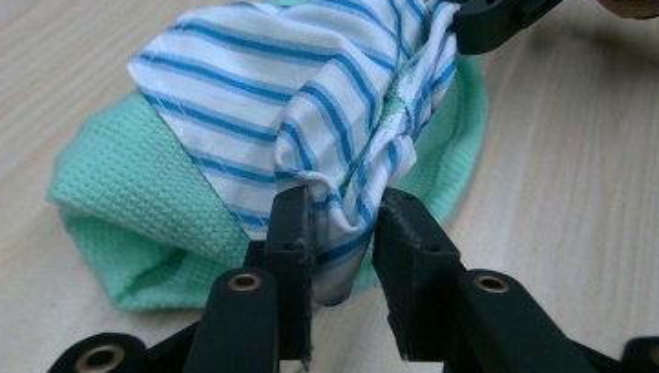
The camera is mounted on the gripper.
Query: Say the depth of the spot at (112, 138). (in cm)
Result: 9.8 cm
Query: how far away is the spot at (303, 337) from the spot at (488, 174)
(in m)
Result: 0.136 m
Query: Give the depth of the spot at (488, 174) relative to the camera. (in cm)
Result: 18.0 cm
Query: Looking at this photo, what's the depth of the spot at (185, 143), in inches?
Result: 3.8 in
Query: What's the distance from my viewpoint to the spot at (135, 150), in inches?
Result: 4.0 in
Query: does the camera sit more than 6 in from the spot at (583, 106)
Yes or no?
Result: Yes
